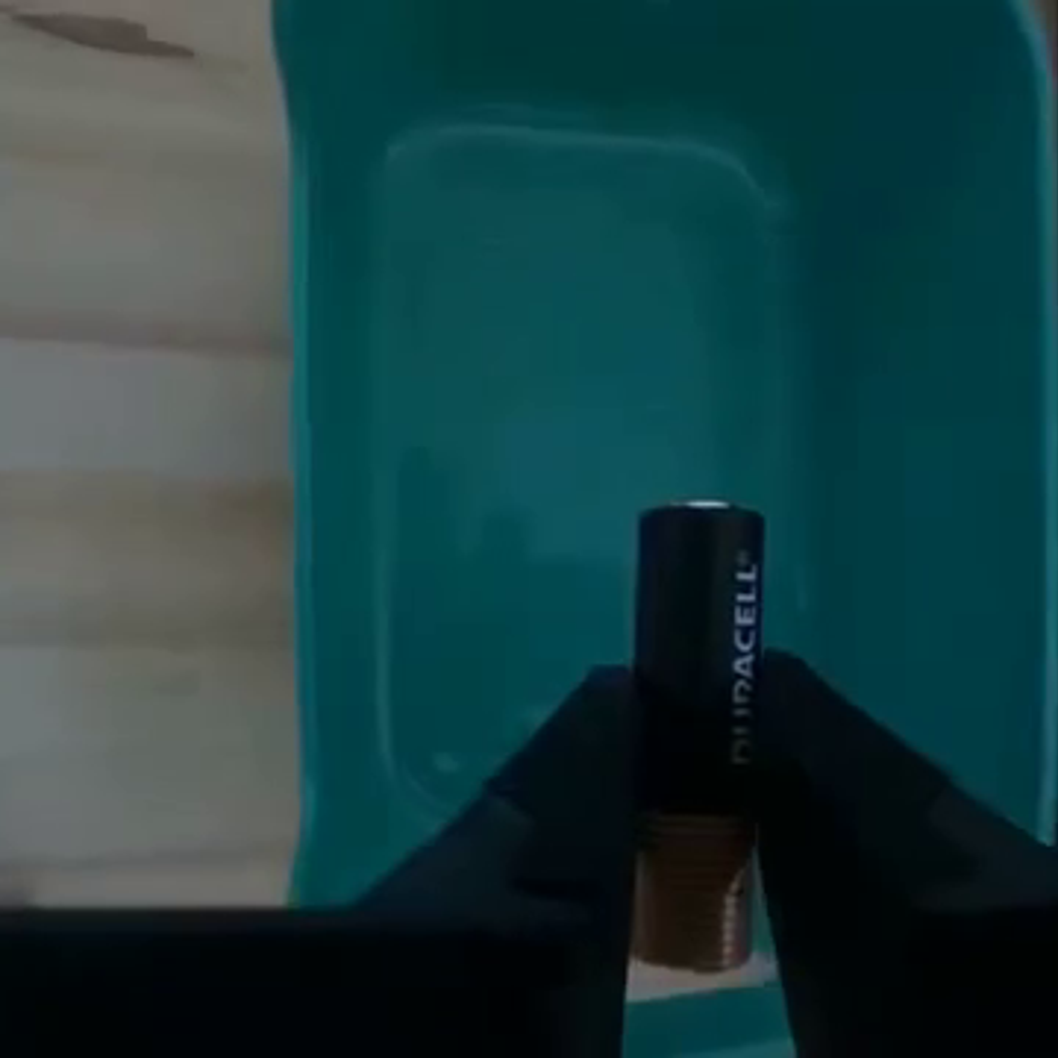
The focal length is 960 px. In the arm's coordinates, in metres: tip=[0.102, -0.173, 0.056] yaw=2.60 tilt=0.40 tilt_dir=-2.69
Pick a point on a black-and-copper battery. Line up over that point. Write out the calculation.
Black-and-copper battery: pixel (703, 539)
Where the gripper would land: (557, 625)
Error right in the picture ~ -0.002 m
Error up in the picture ~ 0.019 m
Picture right, in the arm's axes = (cos(yaw), sin(yaw)) = (cos(2.60), sin(2.60)) = (-0.857, 0.516)
Picture up, in the arm's axes = (-sin(yaw), cos(yaw)) = (-0.516, -0.857)
Move = error right * picture right + error up * picture up = -0.002 * (-0.857, 0.516) + 0.019 * (-0.516, -0.857) = (-0.008, -0.017) m
New position = tip + move = (0.102, -0.173) + (-0.008, -0.017) = (0.094, -0.190) m
Distance to move = sqrt((-0.008)**2 + (-0.017)**2) = 0.019 m
Already lined up (within 0.02 m)? 0.019 < 0.02, so yes
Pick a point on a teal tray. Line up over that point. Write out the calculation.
Teal tray: pixel (677, 251)
Where the gripper would land: (557, 625)
Error right in the picture ~ 0.022 m
Error up in the picture ~ 0.069 m
Picture right, in the arm's axes = (cos(yaw), sin(yaw)) = (cos(2.60), sin(2.60)) = (-0.857, 0.516)
Picture up, in the arm's axes = (-sin(yaw), cos(yaw)) = (-0.516, -0.857)
Move = error right * picture right + error up * picture up = 0.022 * (-0.857, 0.516) + 0.069 * (-0.516, -0.857) = (-0.054, -0.048) m
New position = tip + move = (0.102, -0.173) + (-0.054, -0.048) = (0.048, -0.221) m
Distance to move = sqrt((-0.054)**2 + (-0.048)**2) = 0.072 m
Already lined up (within 0.02 m)? 0.072 >= 0.02, so no
